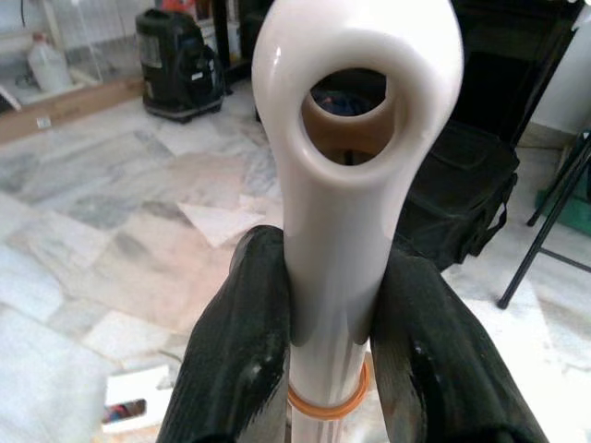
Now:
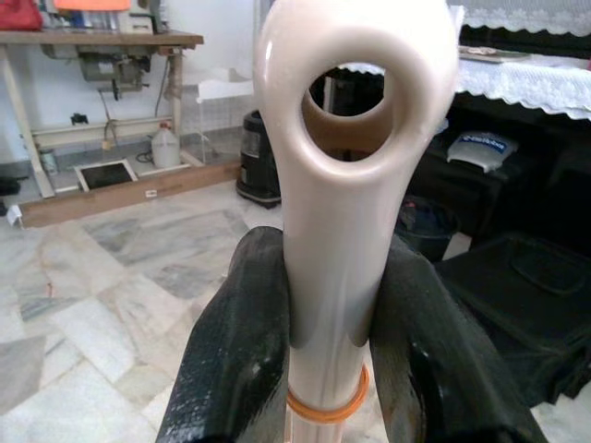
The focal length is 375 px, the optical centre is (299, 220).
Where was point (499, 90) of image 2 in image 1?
out of view
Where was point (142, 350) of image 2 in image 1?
[70, 285]
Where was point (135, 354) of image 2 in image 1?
[62, 291]
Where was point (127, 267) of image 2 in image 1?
[34, 206]
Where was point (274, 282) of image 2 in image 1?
on the gripper
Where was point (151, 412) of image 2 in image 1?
[93, 340]
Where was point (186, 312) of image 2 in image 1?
[112, 241]
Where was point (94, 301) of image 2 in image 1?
[2, 247]
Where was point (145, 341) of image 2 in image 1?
[71, 277]
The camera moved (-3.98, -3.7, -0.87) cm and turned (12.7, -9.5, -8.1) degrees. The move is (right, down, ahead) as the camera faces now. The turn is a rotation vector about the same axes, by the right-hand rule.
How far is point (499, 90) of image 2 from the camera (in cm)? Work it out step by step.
In image 1: out of view, so can't triangulate
Estimated depth ~ 114.8 cm
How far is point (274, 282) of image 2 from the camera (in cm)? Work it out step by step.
In image 1: it moves with the camera, so can't triangulate
Estimated depth ~ 7.1 cm
